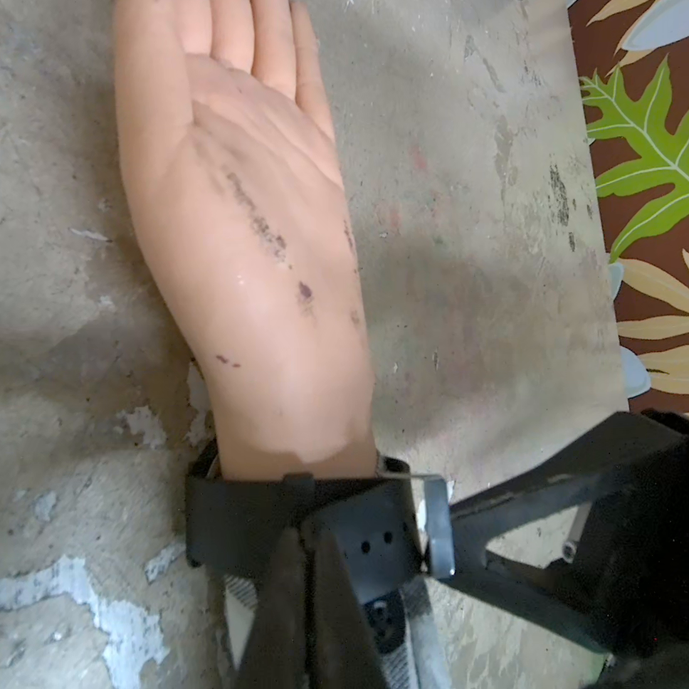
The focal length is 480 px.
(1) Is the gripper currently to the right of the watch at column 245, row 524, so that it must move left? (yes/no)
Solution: Yes
